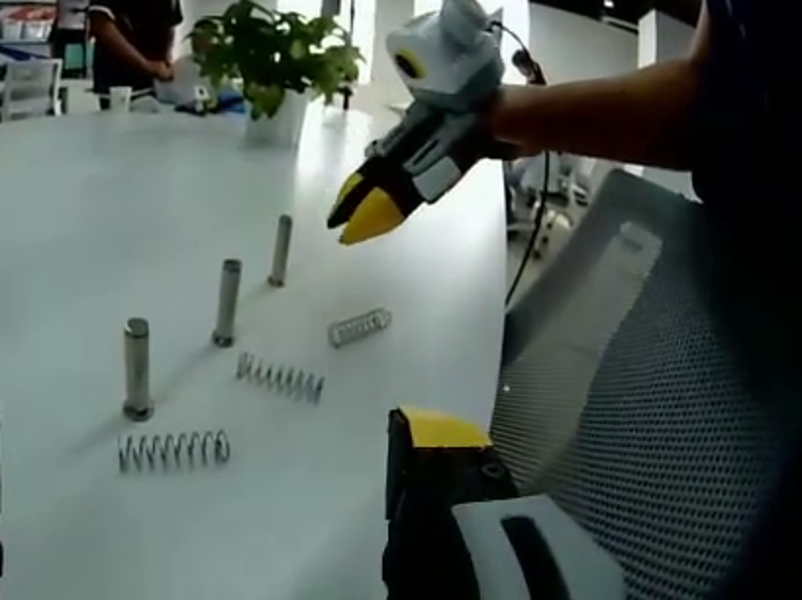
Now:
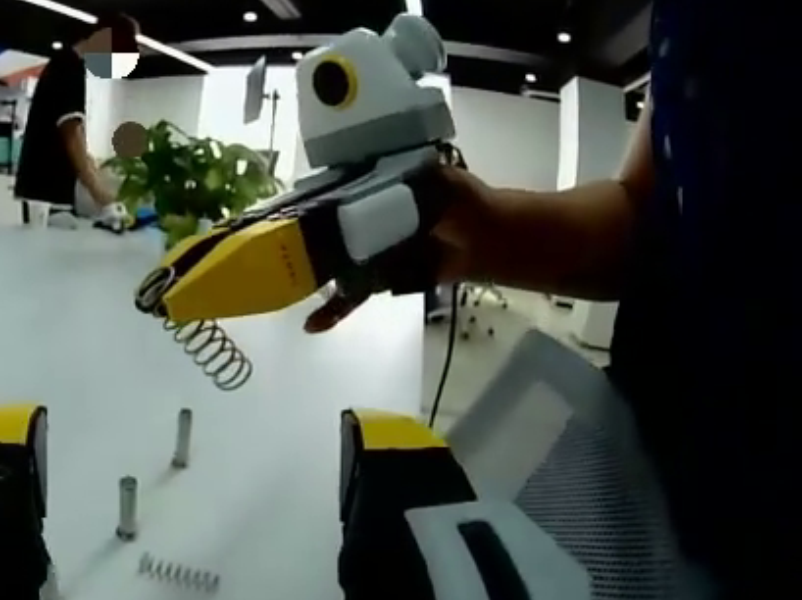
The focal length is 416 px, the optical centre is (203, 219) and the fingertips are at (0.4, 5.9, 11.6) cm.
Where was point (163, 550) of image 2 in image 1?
[263, 353]
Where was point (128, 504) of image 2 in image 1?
[229, 297]
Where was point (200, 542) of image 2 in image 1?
[302, 349]
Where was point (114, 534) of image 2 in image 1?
[210, 340]
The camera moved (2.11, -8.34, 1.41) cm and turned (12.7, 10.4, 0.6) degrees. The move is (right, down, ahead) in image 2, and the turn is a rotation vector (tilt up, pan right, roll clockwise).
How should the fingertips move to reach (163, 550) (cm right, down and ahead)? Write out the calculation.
Same point in image 1: (263, 353)
Lens distortion: too large to triangulate
Estimated depth ≈ 21.6 cm
Right of the camera ≈ -2.7 cm
Down from the camera ≈ 22.5 cm
Offset = (right, down, depth) − fingertips = (-2.7, 22.5, 21.6) − (0.4, 5.9, 11.6) = (-3.1, 16.6, 10.0) cm
Would the fingertips close on that exact spot? no
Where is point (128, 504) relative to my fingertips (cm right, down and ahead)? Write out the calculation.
Same point in image 1: (229, 297)
Lens distortion: too large to triangulate
Estimated depth ≈ 21.7 cm
Right of the camera ≈ -4.8 cm
Down from the camera ≈ 18.2 cm
Offset = (right, down, depth) − fingertips = (-4.8, 18.2, 21.7) − (0.4, 5.9, 11.6) = (-5.2, 12.3, 10.1) cm
Would the fingertips close on that exact spot? no
